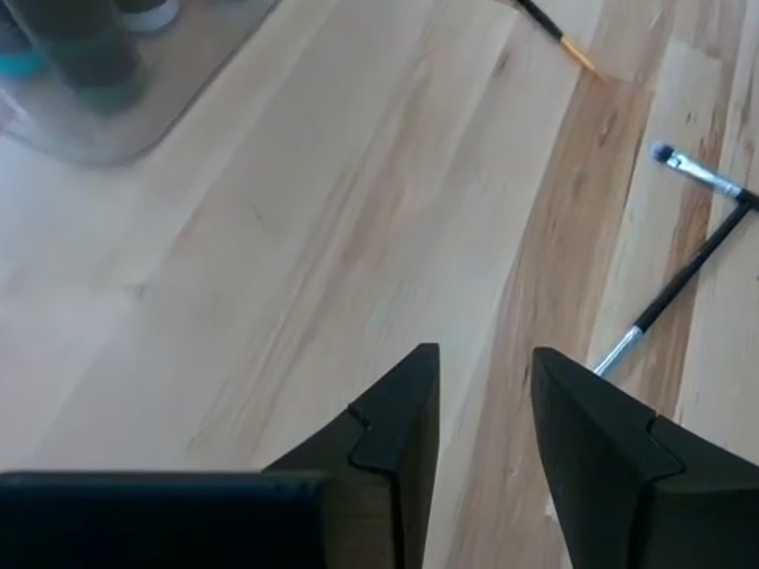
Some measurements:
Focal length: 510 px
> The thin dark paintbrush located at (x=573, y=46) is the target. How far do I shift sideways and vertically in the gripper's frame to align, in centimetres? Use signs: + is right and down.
6.3, -8.6
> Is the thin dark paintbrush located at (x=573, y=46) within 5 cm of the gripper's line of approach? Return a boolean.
false
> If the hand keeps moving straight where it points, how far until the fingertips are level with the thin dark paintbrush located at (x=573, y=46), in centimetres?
22.0
